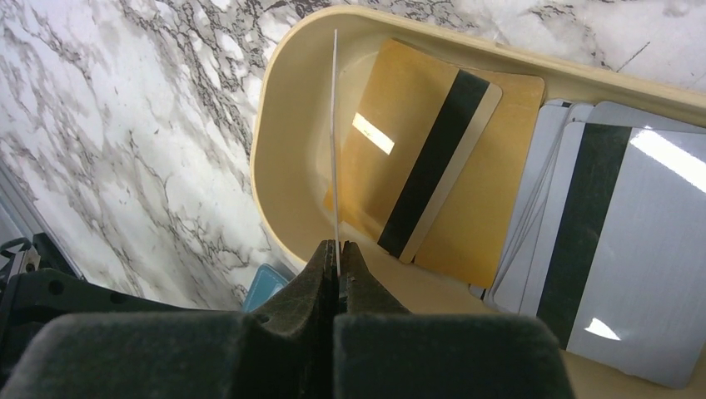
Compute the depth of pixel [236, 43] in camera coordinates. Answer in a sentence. Pixel [236, 43] sits about 204 millimetres away.
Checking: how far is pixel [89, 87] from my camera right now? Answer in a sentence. Pixel [89, 87] sits about 299 millimetres away.
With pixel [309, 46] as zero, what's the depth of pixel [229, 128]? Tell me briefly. Roughly 84 millimetres farther from the camera.
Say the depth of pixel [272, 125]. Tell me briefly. 154 millimetres.
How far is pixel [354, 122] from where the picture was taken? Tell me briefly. 165 millimetres.
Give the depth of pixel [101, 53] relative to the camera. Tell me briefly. Depth: 279 millimetres.
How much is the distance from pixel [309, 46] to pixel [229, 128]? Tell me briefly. Best guess: 105 millimetres.
